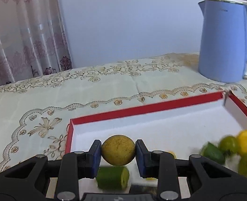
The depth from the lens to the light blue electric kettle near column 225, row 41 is 38.8 cm.
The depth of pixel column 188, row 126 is 29.9 cm.
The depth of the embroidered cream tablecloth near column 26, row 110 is 40.5 cm.
